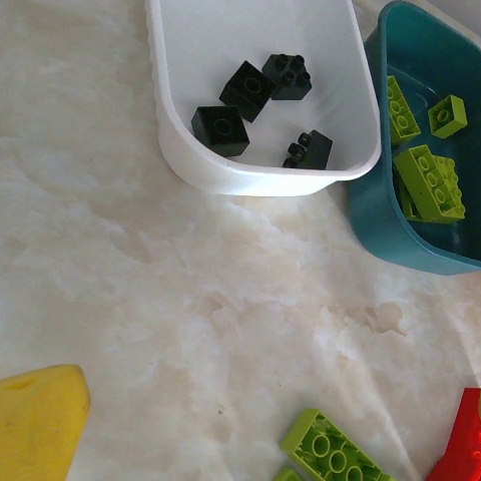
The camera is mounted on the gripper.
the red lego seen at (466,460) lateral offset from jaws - 14.3 centimeters right
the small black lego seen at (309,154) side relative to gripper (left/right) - right
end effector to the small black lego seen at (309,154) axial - 23.1 centimeters
